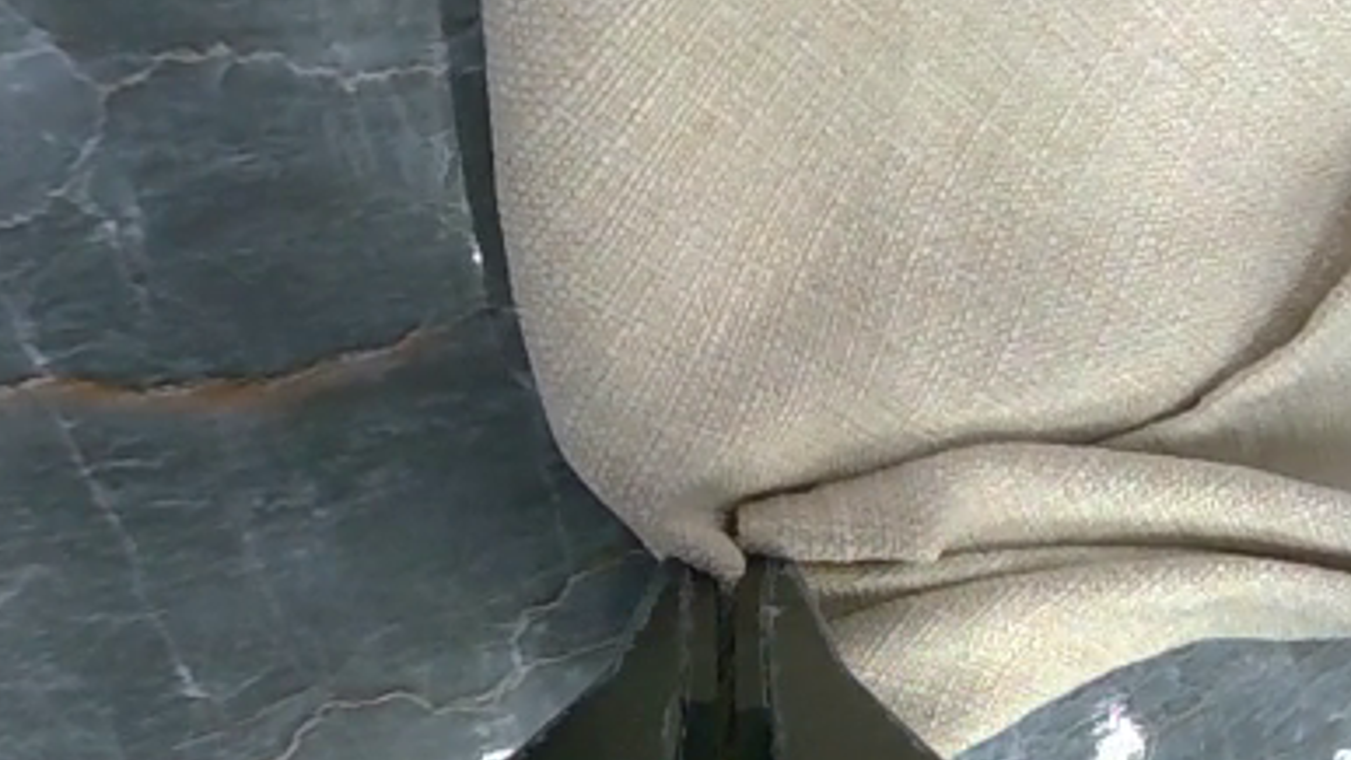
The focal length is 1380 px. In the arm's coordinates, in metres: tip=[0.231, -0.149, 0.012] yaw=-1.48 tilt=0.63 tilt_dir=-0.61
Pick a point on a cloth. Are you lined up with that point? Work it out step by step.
Cloth: at (1167, 89)
Going straight down, the gripper lands at: (713, 569)
Error right in the image: about 0.054 m
Error up in the image: about 0.049 m
Image right, in the arm's axes = (cos(yaw), sin(yaw)) = (cos(-1.48), sin(-1.48)) = (0.091, -0.996)
Image up, in the arm's axes = (-sin(yaw), cos(yaw)) = (0.996, 0.091)
Move = error right * image right + error up * image up = 0.054 * (0.091, -0.996) + 0.049 * (0.996, 0.091) = (0.054, -0.049) m
Target = tip + move = (0.231, -0.149) + (0.054, -0.049) = (0.285, -0.198) m
Distance to move = sqrt(0.054^2 + (-0.049)^2) = 0.073 m
Lined up (within 0.02 m)? 0.073 >= 0.02, so no
